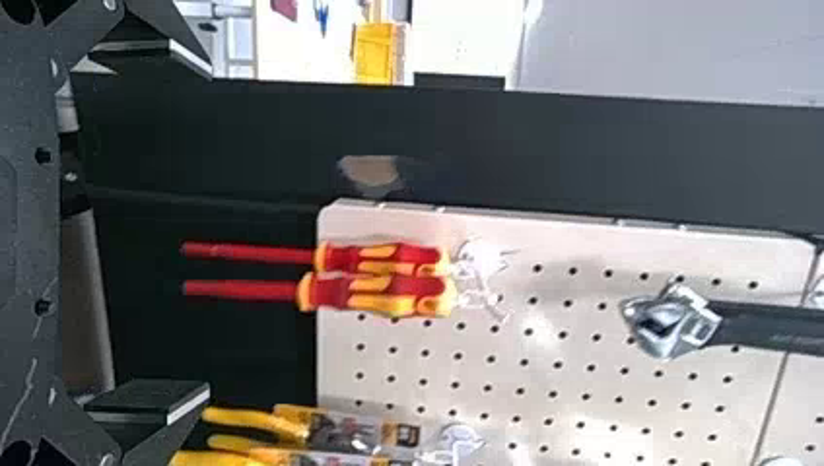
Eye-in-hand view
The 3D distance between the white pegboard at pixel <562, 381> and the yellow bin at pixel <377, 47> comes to 1746 mm.
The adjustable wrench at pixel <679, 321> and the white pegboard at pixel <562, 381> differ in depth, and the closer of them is the adjustable wrench.
